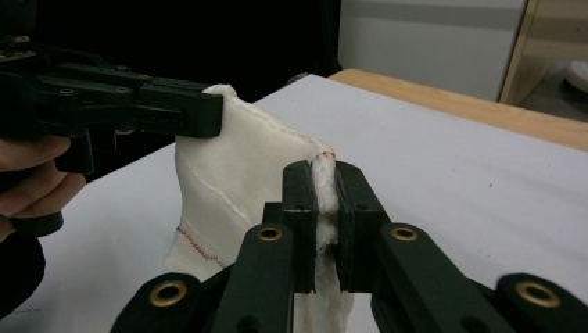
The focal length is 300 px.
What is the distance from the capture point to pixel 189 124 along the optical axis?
156 millimetres

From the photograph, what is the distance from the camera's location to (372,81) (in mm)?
540

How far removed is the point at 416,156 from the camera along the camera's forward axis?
0.329 meters

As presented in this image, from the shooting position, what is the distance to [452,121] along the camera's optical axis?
0.371m

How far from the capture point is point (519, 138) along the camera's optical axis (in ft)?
1.073

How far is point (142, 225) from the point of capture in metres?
0.307

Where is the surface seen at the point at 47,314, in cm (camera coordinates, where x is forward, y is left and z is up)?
(24.2, 19.8, -12.0)

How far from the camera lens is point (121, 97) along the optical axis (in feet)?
0.471

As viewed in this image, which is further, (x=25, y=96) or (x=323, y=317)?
(x=25, y=96)

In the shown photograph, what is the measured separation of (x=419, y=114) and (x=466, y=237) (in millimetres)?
201

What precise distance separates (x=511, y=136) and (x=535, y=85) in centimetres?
164.5

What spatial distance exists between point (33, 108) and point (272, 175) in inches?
4.19

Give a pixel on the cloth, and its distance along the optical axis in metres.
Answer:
[235, 181], 0.151 metres

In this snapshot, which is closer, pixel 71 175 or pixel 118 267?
pixel 71 175

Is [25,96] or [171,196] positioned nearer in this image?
[25,96]

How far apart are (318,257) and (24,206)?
182mm

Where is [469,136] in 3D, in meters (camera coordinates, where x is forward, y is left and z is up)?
(0.343, -0.201, 0.034)

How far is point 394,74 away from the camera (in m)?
1.550
